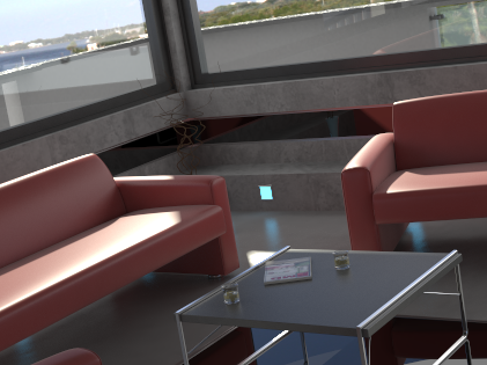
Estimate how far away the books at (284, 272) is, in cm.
507.0
